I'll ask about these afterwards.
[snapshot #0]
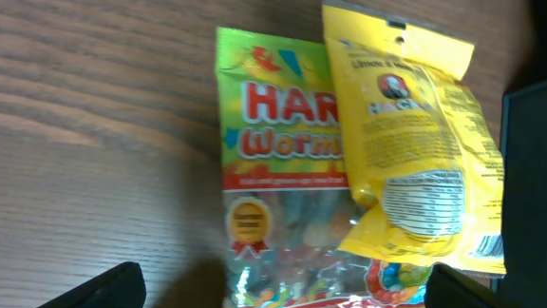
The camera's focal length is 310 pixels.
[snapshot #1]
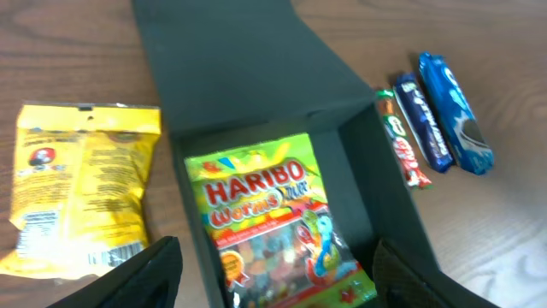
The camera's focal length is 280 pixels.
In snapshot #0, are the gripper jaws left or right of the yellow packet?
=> left
